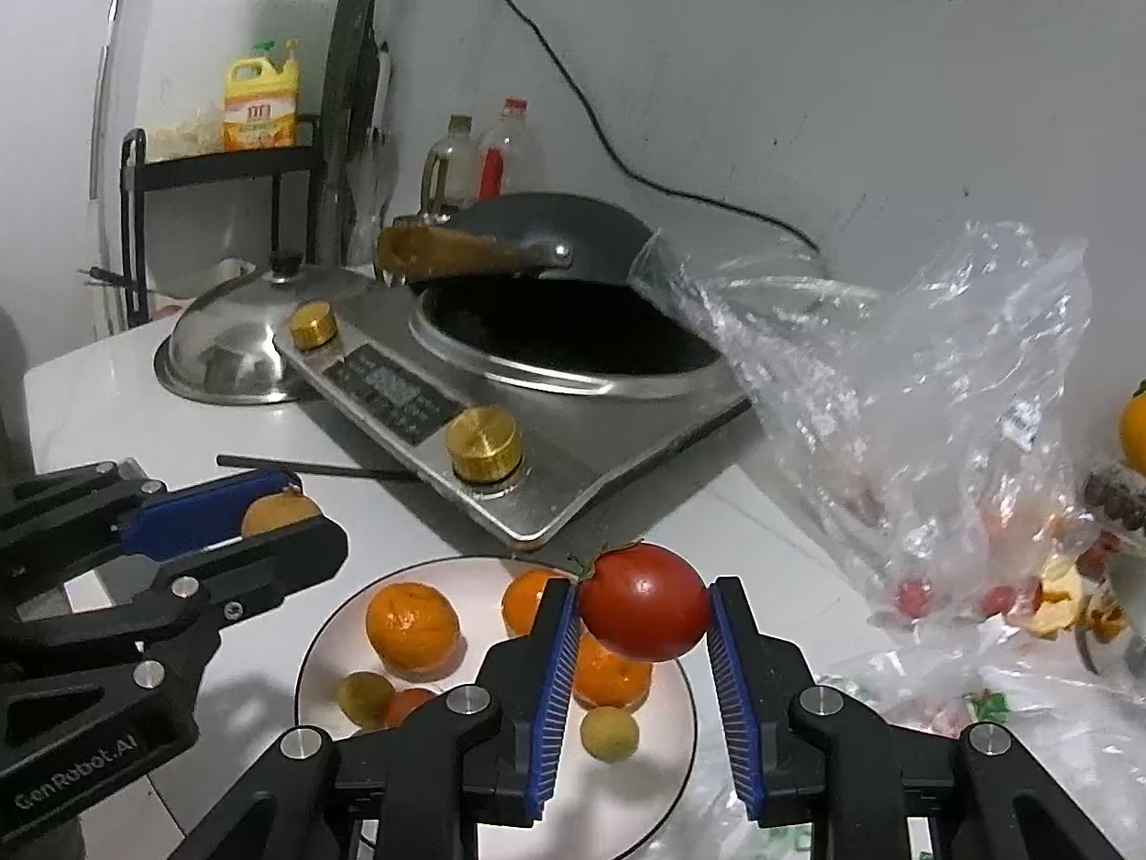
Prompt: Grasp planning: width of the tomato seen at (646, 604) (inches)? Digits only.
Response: 1.0

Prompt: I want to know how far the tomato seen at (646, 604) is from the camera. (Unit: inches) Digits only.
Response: 4.3

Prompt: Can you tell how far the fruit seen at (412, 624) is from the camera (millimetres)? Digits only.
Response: 227

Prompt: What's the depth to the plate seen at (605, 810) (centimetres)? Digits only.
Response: 20.1

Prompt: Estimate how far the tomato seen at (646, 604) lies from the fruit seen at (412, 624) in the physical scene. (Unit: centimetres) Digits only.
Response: 16.4

